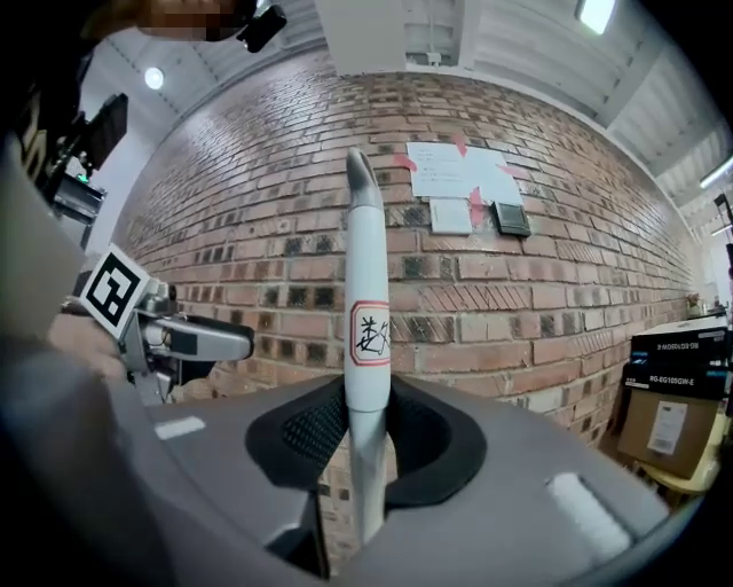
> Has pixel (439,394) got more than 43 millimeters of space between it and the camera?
yes
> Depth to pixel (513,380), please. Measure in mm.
268 millimeters.
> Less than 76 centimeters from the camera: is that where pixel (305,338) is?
yes
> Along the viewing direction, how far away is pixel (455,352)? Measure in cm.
Approximately 29.8 centimeters.
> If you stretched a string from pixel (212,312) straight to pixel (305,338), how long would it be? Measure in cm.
approx 31.7 centimeters
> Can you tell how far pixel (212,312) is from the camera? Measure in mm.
Around 391 millimeters.
